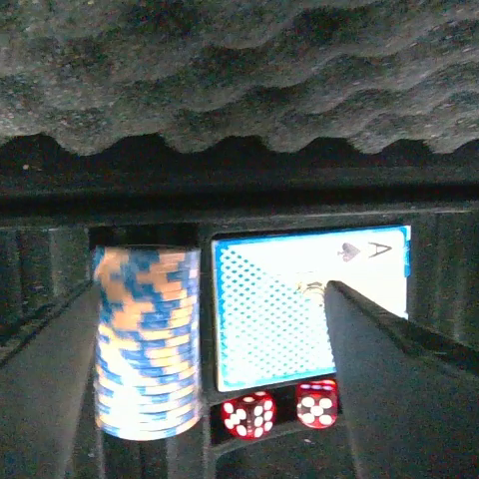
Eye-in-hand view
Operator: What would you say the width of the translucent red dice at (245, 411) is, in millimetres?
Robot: ~23 millimetres
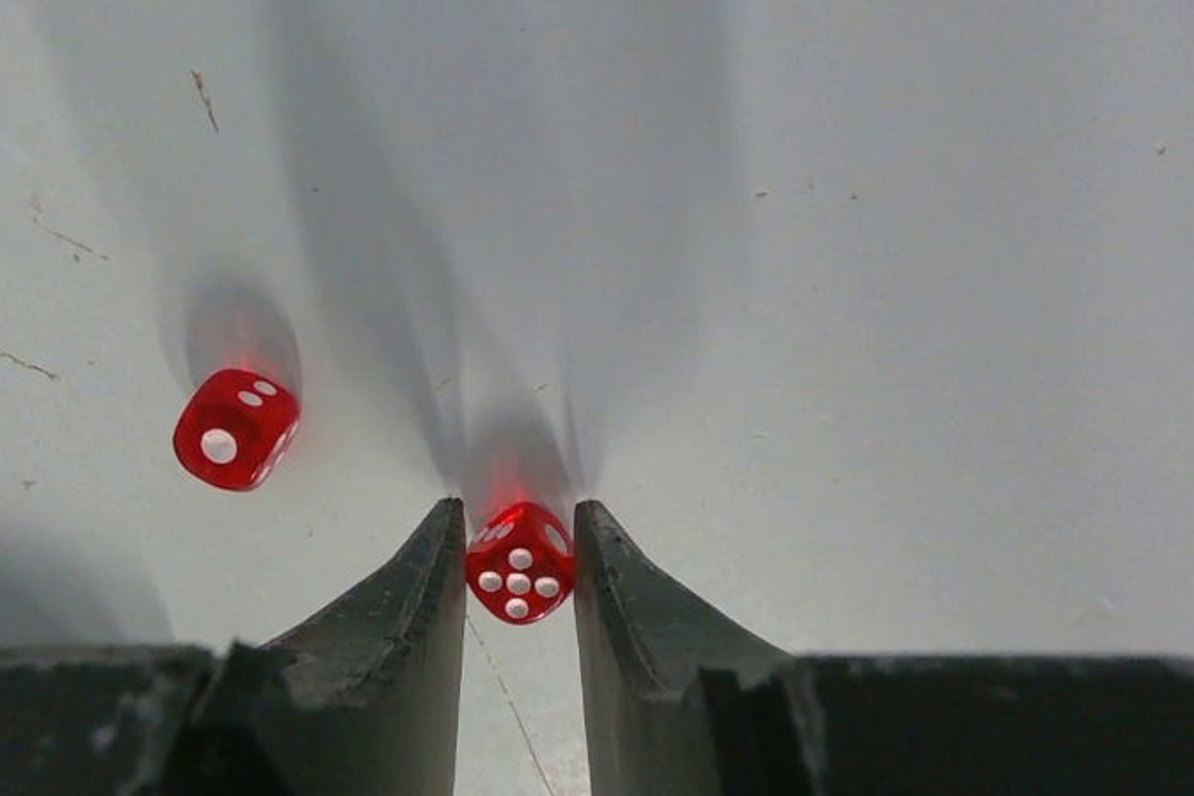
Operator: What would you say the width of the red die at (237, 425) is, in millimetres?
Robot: ~19 millimetres
